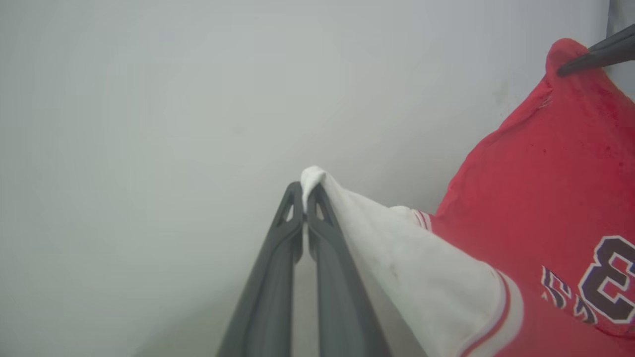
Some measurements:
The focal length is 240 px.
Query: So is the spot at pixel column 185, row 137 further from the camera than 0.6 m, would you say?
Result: No
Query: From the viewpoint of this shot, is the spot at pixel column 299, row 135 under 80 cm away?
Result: Yes
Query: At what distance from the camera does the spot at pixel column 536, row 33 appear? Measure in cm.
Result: 62.8
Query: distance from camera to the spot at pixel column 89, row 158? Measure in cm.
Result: 42.7
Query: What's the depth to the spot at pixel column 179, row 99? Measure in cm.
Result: 44.1
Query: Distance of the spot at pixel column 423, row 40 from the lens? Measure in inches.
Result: 21.7
